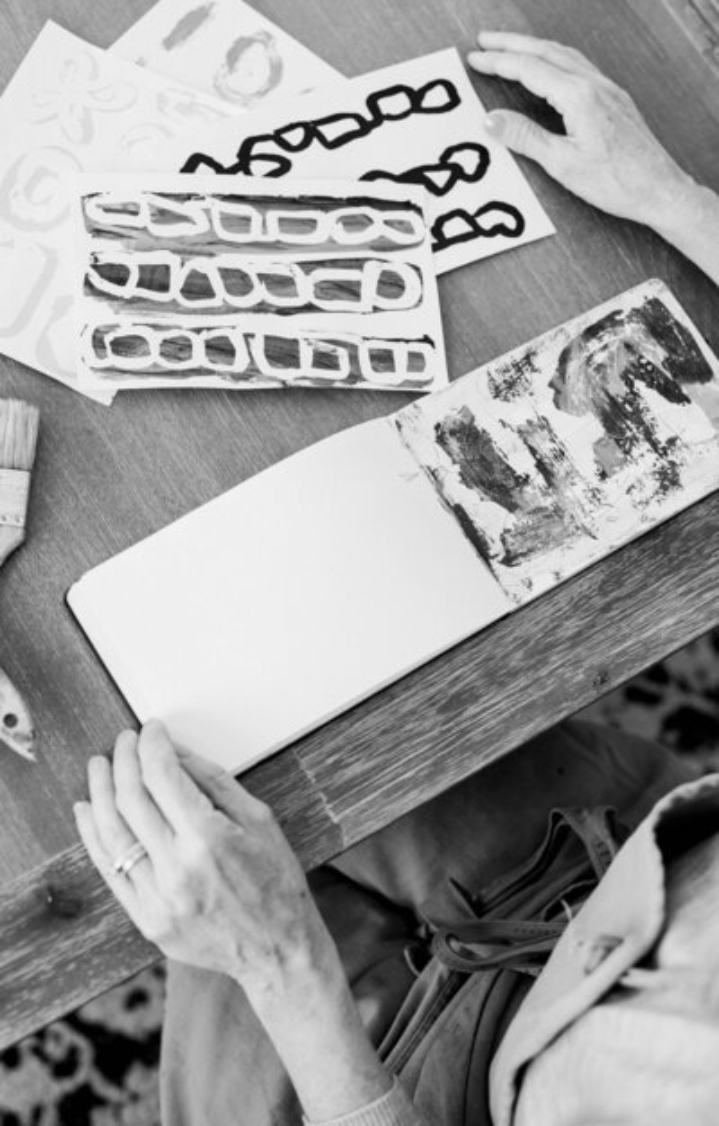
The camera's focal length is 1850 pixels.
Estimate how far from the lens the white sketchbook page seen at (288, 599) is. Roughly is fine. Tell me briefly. Approximately 99 cm.
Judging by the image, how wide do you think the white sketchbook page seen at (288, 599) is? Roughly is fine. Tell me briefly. I'd say 20 cm.
